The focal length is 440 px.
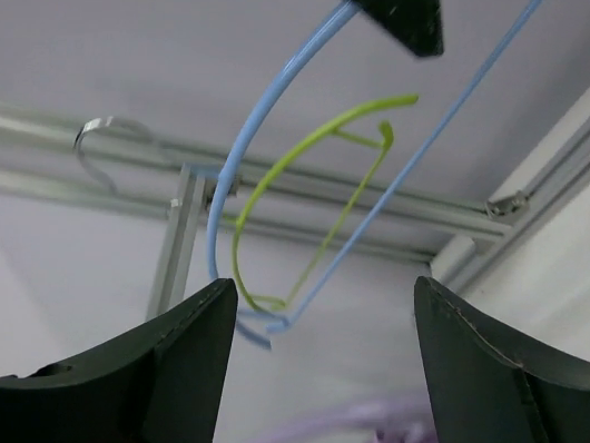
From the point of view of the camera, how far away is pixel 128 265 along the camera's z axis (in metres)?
0.774

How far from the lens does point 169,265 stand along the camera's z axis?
437mm

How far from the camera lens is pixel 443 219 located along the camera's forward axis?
23.64 inches

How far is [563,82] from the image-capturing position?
60.7cm

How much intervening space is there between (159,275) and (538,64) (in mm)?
568

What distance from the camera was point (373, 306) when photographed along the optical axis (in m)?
0.848

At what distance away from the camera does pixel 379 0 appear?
0.608 feet

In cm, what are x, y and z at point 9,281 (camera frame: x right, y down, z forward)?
(-45.1, 9.5, 70.8)

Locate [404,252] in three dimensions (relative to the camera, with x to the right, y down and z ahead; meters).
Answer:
(0.236, 0.066, 0.921)

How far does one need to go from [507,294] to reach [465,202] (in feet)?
0.539

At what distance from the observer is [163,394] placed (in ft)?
0.283

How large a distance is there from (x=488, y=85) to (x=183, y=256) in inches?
19.24

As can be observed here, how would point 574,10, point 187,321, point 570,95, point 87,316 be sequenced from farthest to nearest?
point 87,316, point 570,95, point 574,10, point 187,321

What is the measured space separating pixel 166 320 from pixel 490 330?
0.076 meters

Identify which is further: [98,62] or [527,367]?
[98,62]

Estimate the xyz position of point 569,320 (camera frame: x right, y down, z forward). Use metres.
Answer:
(0.348, 0.125, 0.523)

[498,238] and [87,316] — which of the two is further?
[87,316]

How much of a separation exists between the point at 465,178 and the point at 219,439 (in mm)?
588

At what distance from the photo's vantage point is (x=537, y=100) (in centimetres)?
63.2

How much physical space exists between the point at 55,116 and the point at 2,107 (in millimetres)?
54

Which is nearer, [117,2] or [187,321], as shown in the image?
[187,321]

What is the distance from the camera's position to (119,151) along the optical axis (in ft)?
1.716

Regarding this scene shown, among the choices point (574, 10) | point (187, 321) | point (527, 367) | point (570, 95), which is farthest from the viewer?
point (570, 95)
